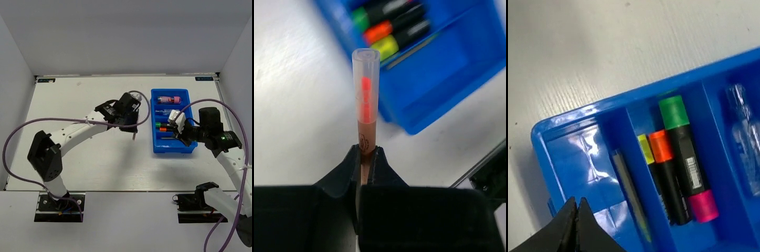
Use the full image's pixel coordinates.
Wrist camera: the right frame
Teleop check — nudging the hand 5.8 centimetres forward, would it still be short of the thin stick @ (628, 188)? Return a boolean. True
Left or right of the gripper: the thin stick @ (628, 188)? Right
